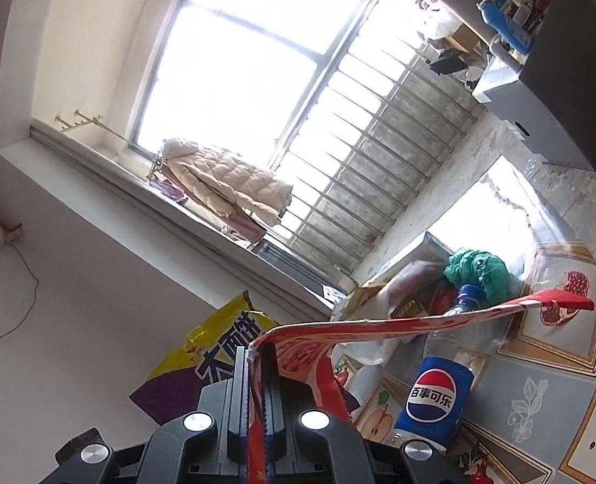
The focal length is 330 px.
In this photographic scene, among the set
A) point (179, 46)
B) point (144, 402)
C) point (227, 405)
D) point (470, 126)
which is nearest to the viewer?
point (227, 405)

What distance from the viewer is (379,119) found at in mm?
2252

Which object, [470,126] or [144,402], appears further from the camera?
[470,126]

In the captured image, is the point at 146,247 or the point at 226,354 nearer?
the point at 226,354

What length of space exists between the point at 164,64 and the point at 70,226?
184.5cm

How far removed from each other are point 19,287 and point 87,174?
0.78 meters

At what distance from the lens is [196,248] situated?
166.2 cm

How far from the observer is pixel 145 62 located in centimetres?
245.0

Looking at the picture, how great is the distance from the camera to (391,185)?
97.17 inches

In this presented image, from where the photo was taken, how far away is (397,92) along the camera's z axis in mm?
2121

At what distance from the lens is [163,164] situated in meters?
2.19

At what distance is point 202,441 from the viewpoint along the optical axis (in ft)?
0.20

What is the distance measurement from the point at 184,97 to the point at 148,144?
0.62 metres

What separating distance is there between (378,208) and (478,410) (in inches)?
94.81

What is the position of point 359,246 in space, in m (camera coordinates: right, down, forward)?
(0.516, 0.035, 2.789)

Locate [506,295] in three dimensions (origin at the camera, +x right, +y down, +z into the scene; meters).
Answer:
(0.228, 0.051, 0.309)

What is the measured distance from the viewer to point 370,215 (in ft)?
8.65

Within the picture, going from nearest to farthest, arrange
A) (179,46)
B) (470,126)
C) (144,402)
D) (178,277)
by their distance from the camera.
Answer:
(144,402) → (178,277) → (470,126) → (179,46)

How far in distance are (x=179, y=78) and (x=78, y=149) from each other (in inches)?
53.23

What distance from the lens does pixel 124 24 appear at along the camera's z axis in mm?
2152

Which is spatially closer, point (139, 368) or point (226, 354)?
point (226, 354)

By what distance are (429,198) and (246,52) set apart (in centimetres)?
176.7

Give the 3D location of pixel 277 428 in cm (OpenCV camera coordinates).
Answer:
(-0.4, 4.3, 6.9)
